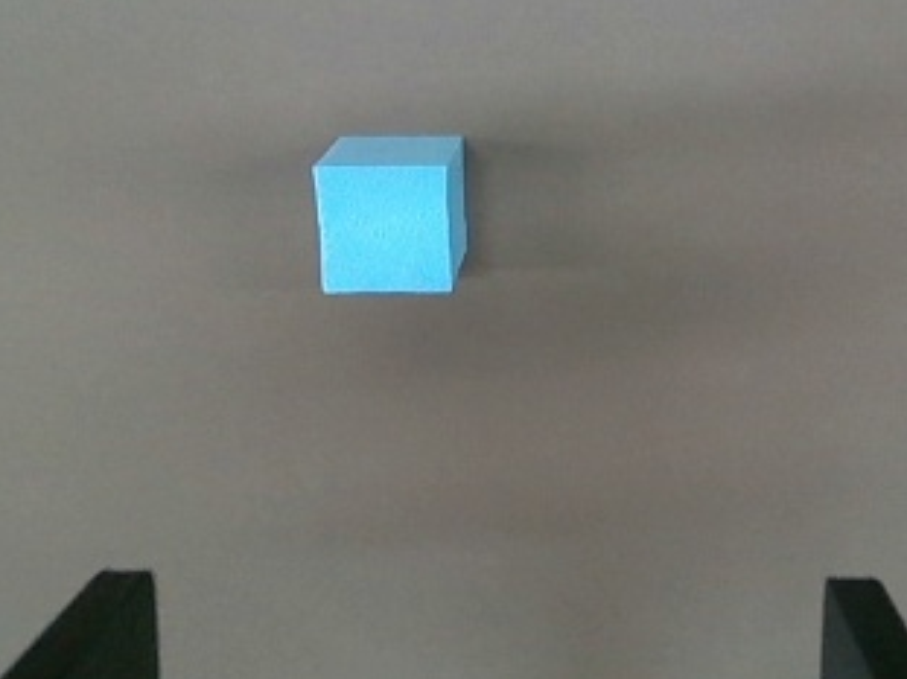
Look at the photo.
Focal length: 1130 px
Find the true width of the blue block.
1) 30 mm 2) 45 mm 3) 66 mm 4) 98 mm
3) 66 mm
